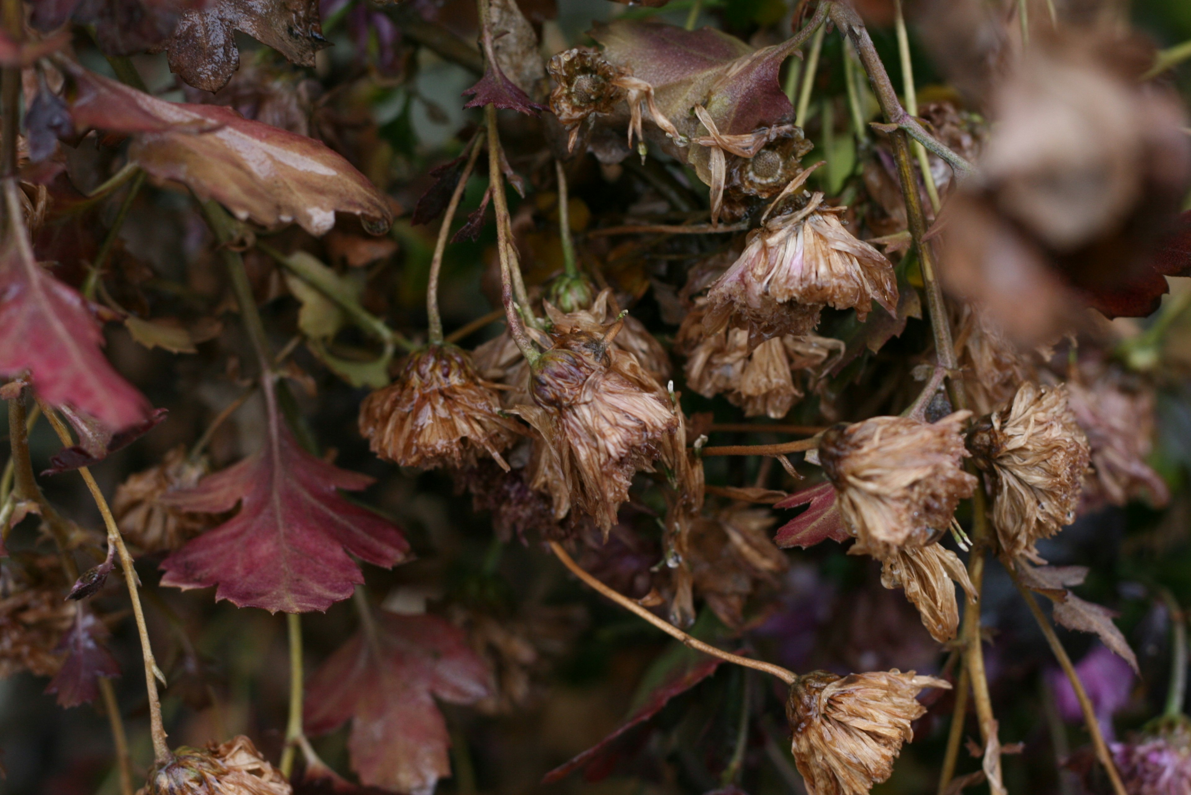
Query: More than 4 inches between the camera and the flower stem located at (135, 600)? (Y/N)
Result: Y
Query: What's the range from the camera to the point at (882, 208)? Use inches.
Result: 9.4 inches
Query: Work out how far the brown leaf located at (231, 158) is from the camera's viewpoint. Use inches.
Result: 7.2 inches
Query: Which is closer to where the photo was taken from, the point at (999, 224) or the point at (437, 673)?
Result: The point at (999, 224)
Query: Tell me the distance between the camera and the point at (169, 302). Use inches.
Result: 11.3 inches
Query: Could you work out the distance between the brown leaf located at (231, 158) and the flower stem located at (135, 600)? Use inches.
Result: 3.4 inches
